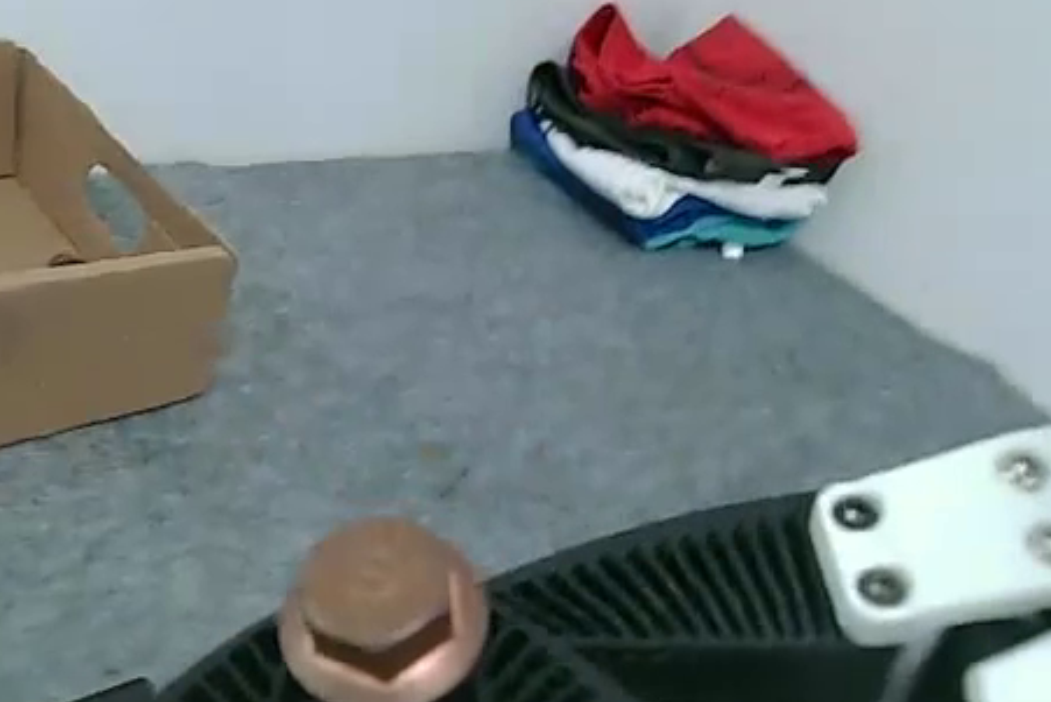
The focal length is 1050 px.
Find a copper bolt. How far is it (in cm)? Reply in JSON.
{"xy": [385, 602], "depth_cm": 10.4}
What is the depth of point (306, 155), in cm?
63.9
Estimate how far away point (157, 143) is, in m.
0.575
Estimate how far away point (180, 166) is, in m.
0.584
